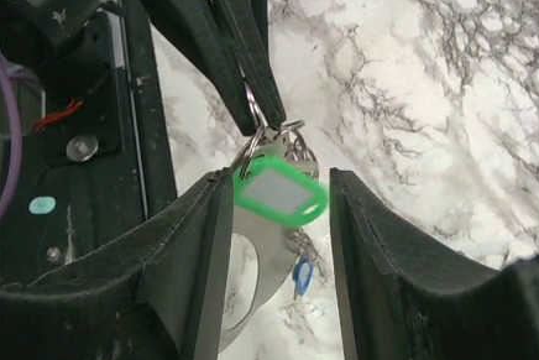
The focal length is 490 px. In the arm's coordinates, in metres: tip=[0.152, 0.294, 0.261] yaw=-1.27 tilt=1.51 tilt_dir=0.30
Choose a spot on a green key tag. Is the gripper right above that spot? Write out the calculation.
Green key tag: at (273, 189)
Spot straight below the gripper: (305, 352)
Gap right in the picture ~ -0.004 m
Gap up in the picture ~ 0.010 m
Picture right, in the arm's axes = (cos(yaw), sin(yaw)) = (cos(-1.27), sin(-1.27)) = (0.296, -0.955)
Picture up, in the arm's axes = (-sin(yaw), cos(yaw)) = (0.955, 0.296)
Move = gap right * picture right + gap up * picture up = -0.004 * (0.296, -0.955) + 0.010 * (0.955, 0.296) = (0.008, 0.007) m
New position = tip + move = (0.152, 0.294) + (0.008, 0.007) = (0.160, 0.301) m
Distance to move = sqrt(0.008**2 + 0.007**2) = 0.011 m
Lined up (within 0.02 m)? 0.011 < 0.02, so yes
